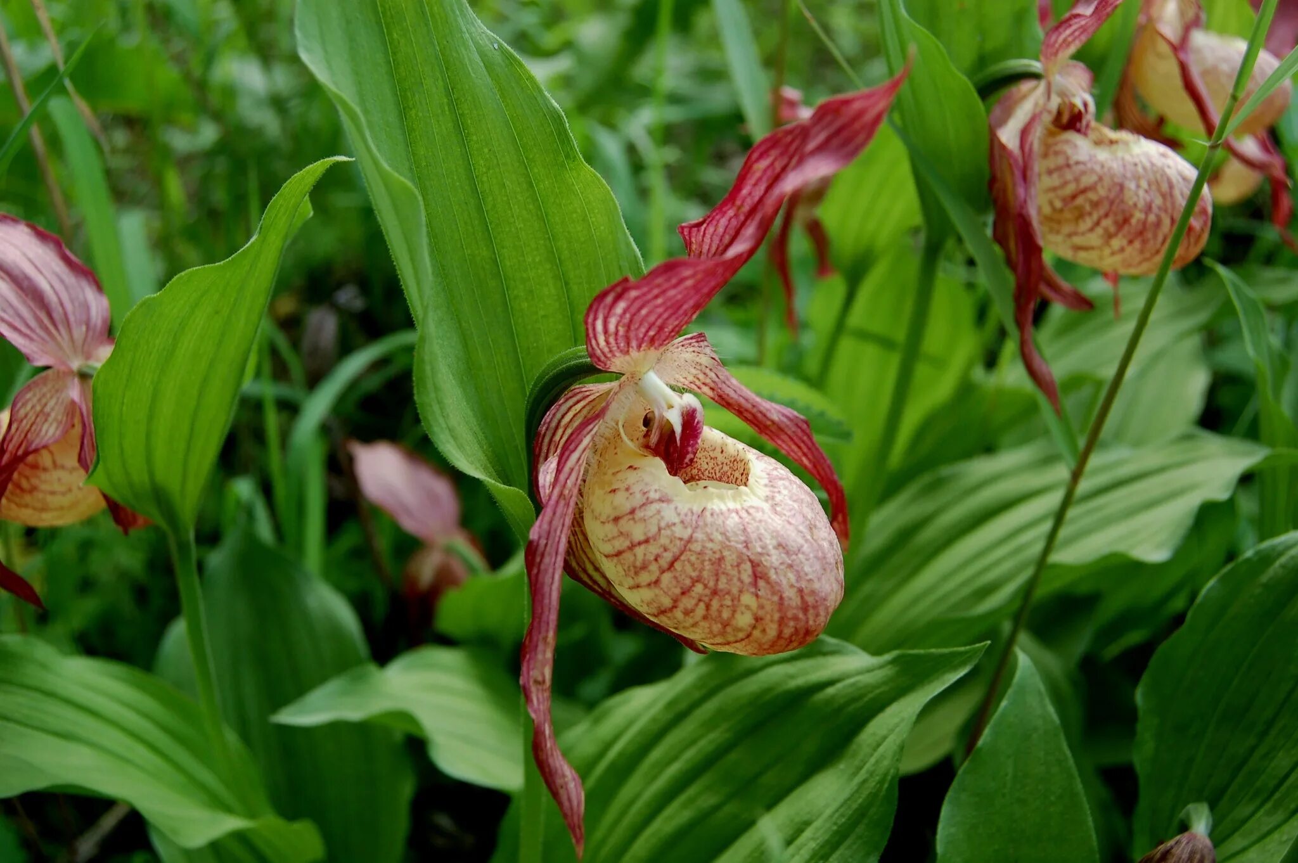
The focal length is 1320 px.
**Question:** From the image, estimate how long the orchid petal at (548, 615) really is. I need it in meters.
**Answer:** 0.058

